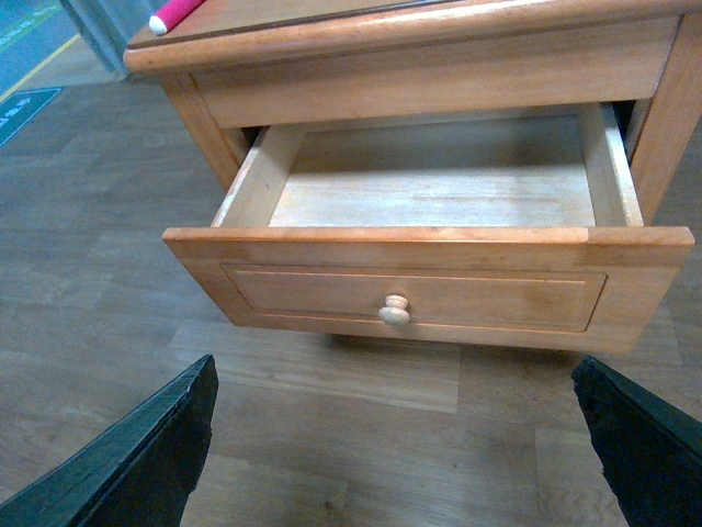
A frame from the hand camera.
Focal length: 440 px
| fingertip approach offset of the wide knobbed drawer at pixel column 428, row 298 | 216 millimeters. |
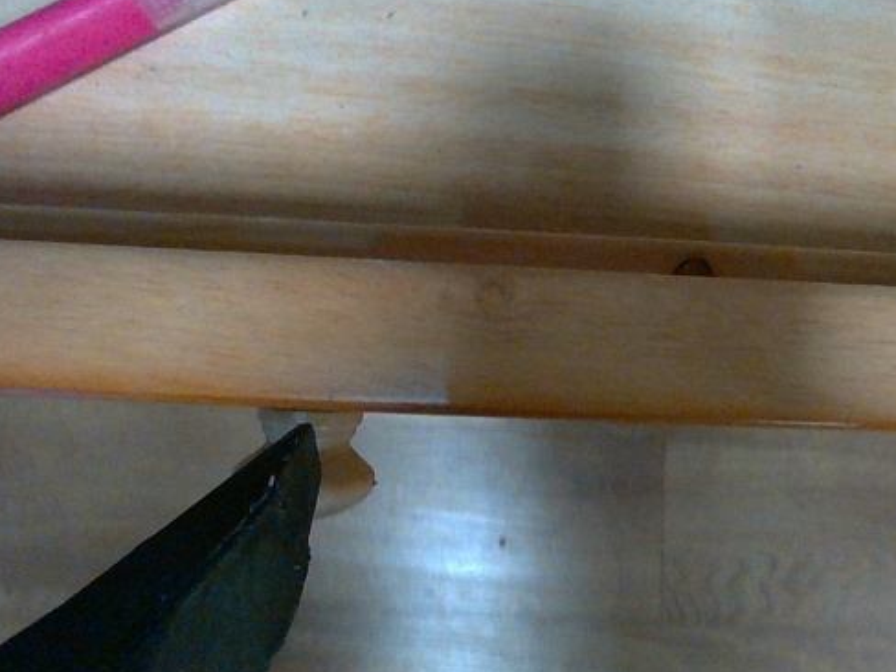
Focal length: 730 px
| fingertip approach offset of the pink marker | 109 millimeters. |
